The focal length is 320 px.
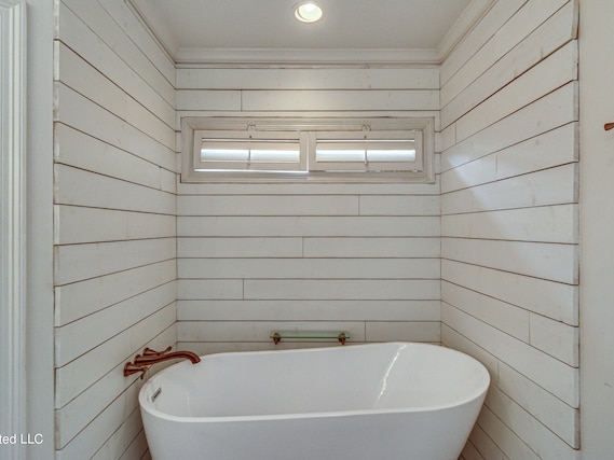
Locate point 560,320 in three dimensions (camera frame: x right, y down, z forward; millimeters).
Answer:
(846, 303, 1101)

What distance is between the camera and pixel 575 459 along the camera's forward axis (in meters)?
1.05

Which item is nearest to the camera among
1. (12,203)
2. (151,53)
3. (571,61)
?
(12,203)

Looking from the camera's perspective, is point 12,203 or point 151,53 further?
point 151,53

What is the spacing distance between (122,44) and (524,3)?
64.2 inches

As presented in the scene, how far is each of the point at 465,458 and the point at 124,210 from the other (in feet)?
6.96

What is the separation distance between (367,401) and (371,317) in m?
0.46

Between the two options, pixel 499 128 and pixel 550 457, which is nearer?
pixel 550 457

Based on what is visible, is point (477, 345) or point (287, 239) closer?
point (477, 345)

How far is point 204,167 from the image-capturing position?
1.97 m

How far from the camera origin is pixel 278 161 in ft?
6.50

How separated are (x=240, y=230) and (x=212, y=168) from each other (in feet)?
1.40

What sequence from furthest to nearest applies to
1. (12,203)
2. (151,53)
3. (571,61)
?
(151,53) → (571,61) → (12,203)

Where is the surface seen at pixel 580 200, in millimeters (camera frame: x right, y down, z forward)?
(859, -92, 1042)

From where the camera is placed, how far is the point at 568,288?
1.07m

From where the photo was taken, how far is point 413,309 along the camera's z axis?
1989 millimetres

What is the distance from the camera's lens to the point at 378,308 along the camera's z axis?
1.98 metres

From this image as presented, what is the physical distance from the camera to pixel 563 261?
1.09 meters

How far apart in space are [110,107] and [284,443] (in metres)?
1.45

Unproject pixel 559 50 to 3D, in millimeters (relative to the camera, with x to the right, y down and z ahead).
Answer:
(843, -604, 1103)

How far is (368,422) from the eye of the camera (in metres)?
1.18

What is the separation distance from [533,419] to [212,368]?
1.40m

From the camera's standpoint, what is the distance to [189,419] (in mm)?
1132
